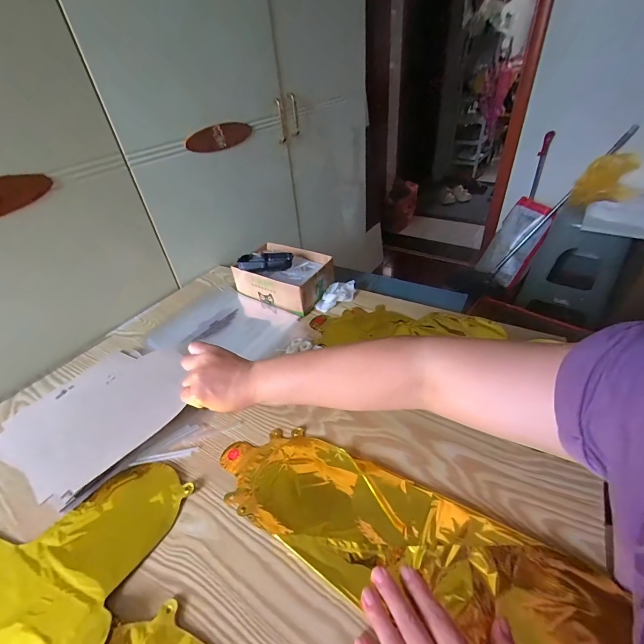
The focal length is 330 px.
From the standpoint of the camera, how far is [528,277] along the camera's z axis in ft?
7.180

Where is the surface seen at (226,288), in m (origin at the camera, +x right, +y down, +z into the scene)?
(-0.211, -0.075, 0.722)

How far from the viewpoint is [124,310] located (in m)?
0.694

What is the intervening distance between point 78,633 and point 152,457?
0.168 metres

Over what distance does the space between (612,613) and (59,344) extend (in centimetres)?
83.4

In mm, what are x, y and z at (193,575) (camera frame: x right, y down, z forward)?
(-129, 255, 328)

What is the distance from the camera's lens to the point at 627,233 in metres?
1.590

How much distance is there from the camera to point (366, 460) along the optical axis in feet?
1.315

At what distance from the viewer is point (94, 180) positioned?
579mm

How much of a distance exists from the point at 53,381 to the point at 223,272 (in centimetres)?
40.1

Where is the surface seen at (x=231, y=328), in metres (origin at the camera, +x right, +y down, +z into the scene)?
(-0.176, 0.013, 0.635)

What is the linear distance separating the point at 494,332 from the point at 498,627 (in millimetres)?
415

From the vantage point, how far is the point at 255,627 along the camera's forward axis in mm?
293

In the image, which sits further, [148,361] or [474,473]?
[148,361]

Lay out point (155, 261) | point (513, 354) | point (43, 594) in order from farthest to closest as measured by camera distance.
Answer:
1. point (155, 261)
2. point (43, 594)
3. point (513, 354)

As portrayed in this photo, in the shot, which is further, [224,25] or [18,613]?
[224,25]

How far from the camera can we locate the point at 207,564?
0.335 m

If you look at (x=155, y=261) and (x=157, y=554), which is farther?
(x=155, y=261)

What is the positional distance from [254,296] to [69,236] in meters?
0.340

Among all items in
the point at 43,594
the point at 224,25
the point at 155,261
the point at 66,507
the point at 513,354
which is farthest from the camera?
the point at 224,25

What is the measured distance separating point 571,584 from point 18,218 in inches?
32.72

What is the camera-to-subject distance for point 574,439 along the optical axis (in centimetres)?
22.8

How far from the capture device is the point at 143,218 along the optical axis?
26.66 inches
